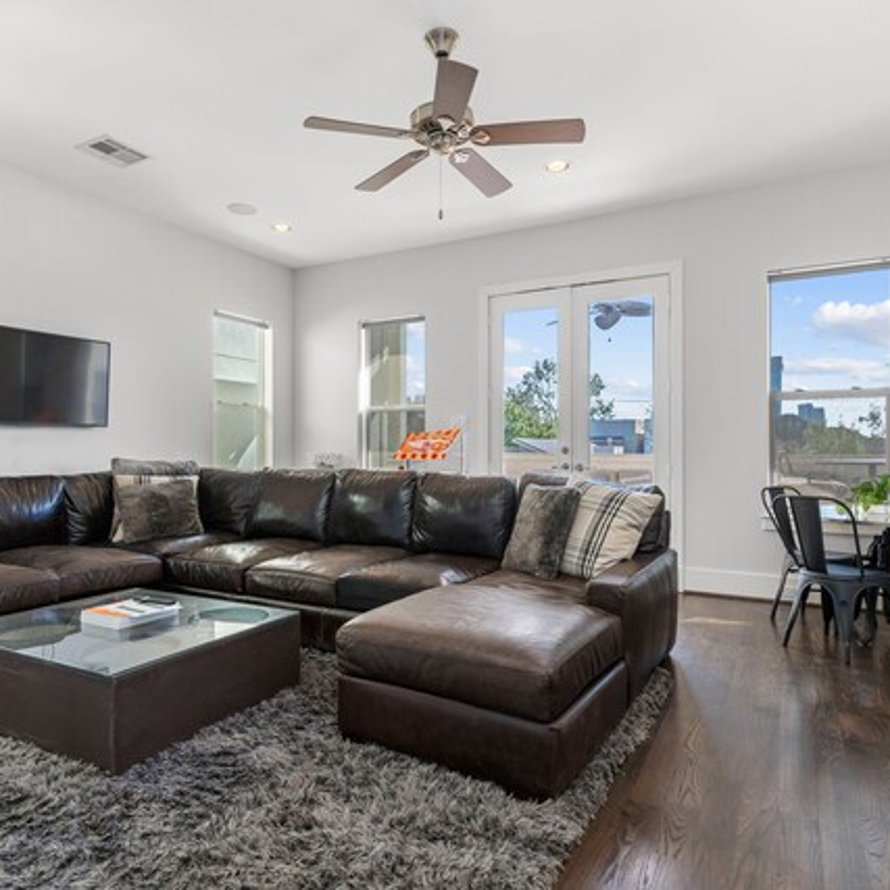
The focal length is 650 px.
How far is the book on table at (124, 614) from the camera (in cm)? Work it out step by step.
Endpoints: (80, 623), (180, 604)
Physical size ~ 40.3 cm
Apparent size = sqrt((180 - 80)**2 + (623 - 604)**2) = 102 px
Depth = focal length * physical size / apparent size = 650 * 40.3 / 102 = 256.8 cm
